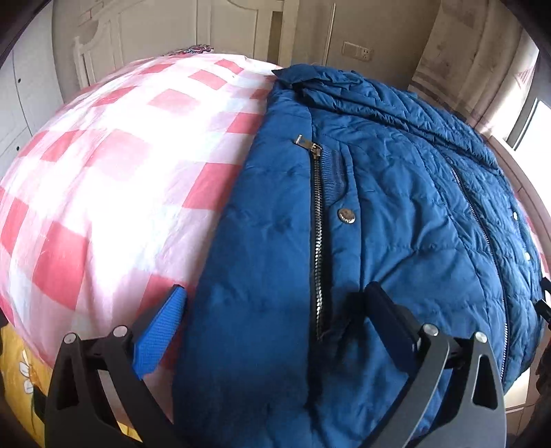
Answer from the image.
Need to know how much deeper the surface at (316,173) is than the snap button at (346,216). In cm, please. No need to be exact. 3
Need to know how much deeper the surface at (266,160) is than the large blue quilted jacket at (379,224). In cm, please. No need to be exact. 3
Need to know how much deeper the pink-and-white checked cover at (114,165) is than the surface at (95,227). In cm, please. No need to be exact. 3
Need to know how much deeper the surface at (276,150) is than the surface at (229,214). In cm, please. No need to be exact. 4
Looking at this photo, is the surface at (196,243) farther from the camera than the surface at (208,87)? No.
